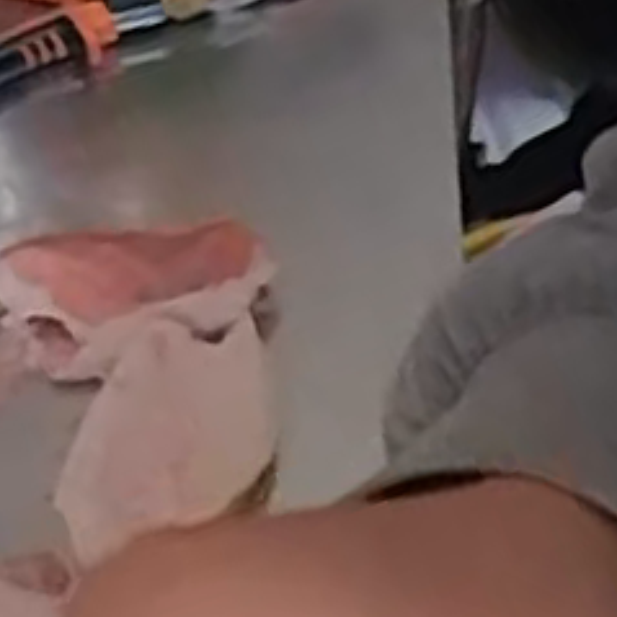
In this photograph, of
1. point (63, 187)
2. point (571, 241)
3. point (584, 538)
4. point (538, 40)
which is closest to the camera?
point (584, 538)

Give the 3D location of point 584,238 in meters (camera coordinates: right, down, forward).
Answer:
(0.053, -0.014, 0.297)

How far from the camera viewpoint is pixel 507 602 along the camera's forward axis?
0.722ft

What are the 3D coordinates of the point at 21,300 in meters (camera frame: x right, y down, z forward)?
(-0.111, -0.003, 0.599)

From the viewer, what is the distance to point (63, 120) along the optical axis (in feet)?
2.249

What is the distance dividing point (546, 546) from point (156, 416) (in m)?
0.347

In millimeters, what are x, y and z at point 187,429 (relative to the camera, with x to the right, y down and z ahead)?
(-45, 44, 571)

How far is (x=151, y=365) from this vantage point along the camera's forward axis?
1.893 feet

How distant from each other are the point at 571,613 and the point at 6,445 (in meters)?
0.389

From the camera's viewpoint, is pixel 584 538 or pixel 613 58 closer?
pixel 584 538

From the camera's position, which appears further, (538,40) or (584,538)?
(538,40)

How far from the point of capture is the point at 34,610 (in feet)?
1.735

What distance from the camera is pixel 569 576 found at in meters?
0.229

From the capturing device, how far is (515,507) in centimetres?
24.3

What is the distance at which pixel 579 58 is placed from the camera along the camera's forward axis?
1349mm

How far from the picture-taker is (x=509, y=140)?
139.7 centimetres

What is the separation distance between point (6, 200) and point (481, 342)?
42.3 cm

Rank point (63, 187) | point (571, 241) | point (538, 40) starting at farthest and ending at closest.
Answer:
point (538, 40) → point (63, 187) → point (571, 241)

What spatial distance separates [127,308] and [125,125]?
135 millimetres

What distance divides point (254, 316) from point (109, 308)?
2.26 inches

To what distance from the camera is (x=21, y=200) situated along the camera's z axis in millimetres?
700

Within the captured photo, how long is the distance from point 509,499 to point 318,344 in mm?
575

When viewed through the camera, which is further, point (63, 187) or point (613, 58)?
point (613, 58)
